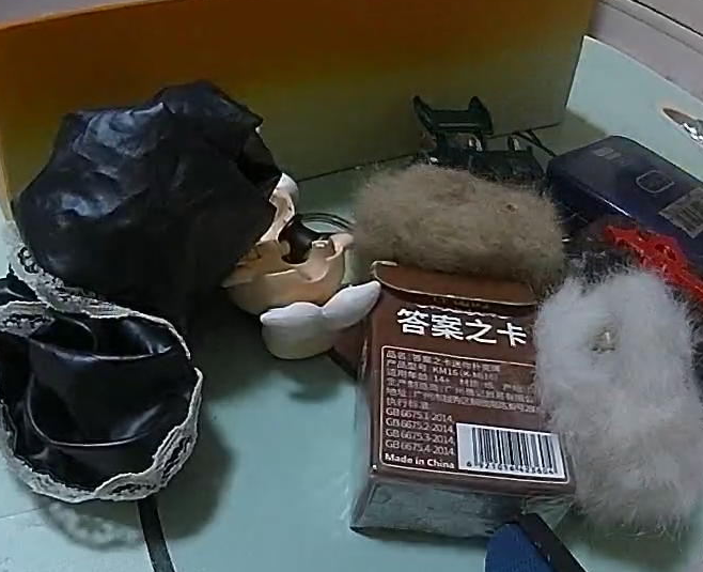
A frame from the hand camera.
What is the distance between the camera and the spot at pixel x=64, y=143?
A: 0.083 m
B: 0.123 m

B

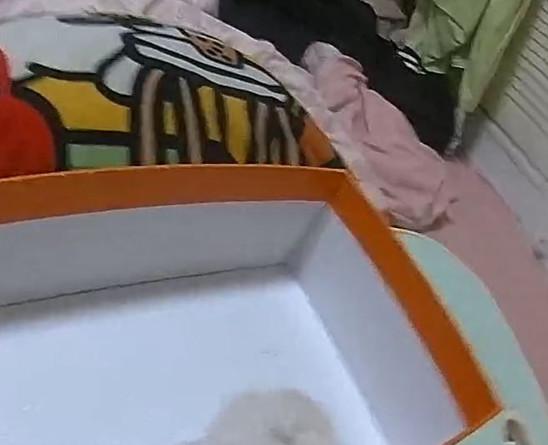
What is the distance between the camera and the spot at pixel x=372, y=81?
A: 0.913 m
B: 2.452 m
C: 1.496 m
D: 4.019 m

A

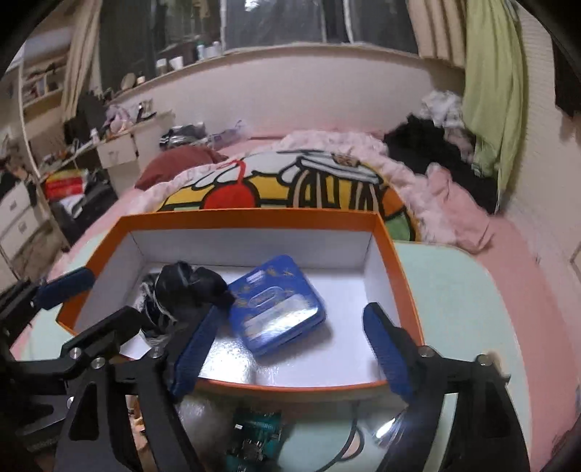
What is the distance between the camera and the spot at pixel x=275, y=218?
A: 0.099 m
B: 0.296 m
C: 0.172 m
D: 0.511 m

C

